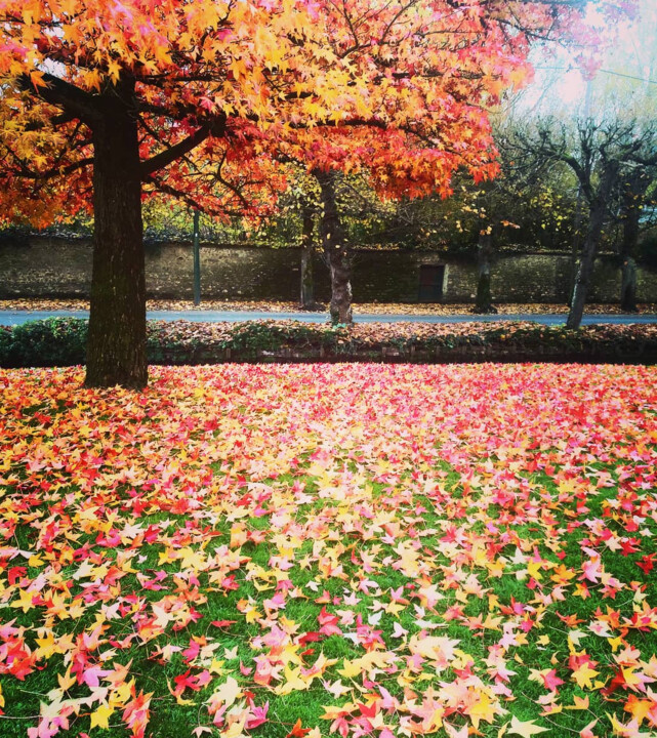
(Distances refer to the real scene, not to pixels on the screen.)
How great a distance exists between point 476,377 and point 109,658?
7.52 metres

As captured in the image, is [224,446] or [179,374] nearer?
[224,446]

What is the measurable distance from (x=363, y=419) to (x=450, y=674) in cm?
409

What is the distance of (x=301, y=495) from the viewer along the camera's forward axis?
434 cm

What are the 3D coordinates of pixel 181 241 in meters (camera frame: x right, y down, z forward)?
(-7.37, -6.42, 25.16)

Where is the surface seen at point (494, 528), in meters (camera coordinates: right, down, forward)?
(1.26, 1.21, 3.78)

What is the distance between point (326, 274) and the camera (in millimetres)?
26812

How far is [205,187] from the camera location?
9.98 metres

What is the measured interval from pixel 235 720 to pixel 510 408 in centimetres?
559

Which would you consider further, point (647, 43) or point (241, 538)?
point (647, 43)

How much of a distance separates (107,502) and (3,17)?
425 cm

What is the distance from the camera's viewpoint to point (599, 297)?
30.6 meters

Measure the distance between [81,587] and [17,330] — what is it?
344 inches

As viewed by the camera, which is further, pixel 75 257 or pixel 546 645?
pixel 75 257

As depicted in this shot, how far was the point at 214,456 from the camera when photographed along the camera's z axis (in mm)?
5137

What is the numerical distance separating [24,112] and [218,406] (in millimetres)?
4497

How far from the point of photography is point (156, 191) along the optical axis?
9.73 metres

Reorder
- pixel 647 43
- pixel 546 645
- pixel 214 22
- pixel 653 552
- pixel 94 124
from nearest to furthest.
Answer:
pixel 546 645
pixel 653 552
pixel 214 22
pixel 94 124
pixel 647 43

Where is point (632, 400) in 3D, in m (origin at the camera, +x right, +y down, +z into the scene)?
(4.44, 0.46, 7.29)

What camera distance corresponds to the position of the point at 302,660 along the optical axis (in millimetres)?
2531

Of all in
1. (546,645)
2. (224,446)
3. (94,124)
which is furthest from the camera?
(94,124)

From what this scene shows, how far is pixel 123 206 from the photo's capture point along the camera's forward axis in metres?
7.13

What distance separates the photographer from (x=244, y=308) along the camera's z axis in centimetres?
2394
